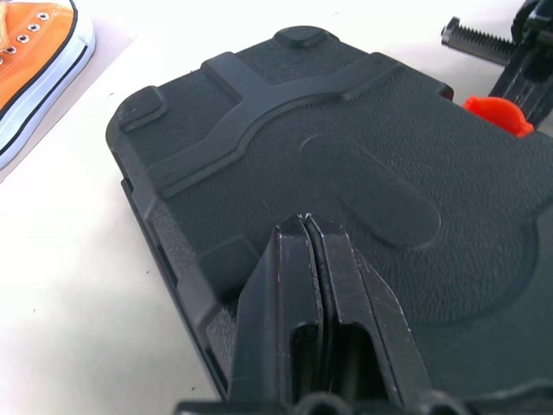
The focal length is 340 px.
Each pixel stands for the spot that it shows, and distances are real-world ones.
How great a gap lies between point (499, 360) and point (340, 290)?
0.055 m

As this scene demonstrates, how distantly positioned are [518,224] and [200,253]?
0.098m

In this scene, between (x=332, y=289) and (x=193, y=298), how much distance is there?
0.178 feet

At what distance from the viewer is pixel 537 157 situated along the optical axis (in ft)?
0.399

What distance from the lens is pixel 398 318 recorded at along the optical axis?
0.061m

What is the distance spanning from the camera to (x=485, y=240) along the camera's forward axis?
10.0 centimetres

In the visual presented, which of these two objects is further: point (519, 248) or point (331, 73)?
point (331, 73)

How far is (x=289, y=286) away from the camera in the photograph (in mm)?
63

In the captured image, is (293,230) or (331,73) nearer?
(293,230)

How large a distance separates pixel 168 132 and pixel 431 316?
121 millimetres

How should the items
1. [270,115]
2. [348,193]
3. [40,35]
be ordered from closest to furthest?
[348,193], [270,115], [40,35]

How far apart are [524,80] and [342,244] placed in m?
0.152

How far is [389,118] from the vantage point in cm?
13.5

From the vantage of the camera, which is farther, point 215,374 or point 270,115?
point 270,115

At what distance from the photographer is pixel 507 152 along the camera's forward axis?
12.3cm

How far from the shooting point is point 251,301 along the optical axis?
6.4 centimetres

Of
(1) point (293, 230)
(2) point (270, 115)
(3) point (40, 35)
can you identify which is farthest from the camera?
(3) point (40, 35)

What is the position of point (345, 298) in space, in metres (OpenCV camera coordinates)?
(0.012, 0.017, 0.062)

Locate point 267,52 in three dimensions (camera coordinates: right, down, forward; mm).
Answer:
(-5, -80, 174)

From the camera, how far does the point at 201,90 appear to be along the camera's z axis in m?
0.160

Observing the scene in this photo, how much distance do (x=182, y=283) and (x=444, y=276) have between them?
3.09 inches

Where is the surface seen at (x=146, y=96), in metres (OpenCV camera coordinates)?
(-0.063, -0.054, 0.163)

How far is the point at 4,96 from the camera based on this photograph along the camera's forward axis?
25.1 cm
